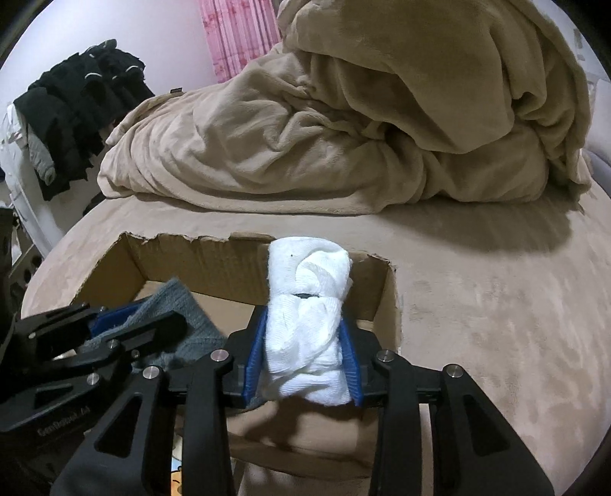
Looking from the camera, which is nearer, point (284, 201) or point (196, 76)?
point (284, 201)

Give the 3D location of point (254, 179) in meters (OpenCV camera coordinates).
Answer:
(-0.063, -0.093, 0.298)

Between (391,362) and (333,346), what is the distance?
0.029 metres

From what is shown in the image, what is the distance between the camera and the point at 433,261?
0.206 m

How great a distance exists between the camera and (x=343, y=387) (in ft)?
0.303

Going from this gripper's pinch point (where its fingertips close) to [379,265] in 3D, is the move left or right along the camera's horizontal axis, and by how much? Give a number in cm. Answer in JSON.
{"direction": "right", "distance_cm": 4.7}

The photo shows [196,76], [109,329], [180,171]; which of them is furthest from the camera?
[196,76]

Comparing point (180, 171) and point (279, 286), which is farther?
point (180, 171)

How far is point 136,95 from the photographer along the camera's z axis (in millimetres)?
1104

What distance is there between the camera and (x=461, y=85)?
0.132 metres

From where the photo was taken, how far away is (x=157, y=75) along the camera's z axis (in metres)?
1.515

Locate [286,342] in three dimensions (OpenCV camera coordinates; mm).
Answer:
(-6, 39, 95)

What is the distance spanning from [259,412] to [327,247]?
120mm

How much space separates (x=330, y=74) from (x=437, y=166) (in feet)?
0.564

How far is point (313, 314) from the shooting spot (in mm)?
105

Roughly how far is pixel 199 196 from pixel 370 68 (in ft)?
1.009

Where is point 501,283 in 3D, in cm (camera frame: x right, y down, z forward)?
(19.7, 3.3, 16.8)

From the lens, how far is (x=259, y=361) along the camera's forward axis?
8.8 cm

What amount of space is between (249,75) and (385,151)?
202 millimetres

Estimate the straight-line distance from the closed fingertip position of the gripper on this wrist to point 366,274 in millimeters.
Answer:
50

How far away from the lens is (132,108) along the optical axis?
113.1cm

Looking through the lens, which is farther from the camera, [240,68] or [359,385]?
[240,68]

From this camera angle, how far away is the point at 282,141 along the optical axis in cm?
26.3

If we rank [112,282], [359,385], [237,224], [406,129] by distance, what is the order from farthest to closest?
[237,224]
[406,129]
[112,282]
[359,385]

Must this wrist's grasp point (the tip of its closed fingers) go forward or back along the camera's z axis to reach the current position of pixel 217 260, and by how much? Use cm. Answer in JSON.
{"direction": "forward", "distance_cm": 4.9}

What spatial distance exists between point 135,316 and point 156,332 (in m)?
0.029

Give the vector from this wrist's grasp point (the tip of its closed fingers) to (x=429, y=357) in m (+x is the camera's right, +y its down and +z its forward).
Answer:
(0.092, 0.042, 0.011)
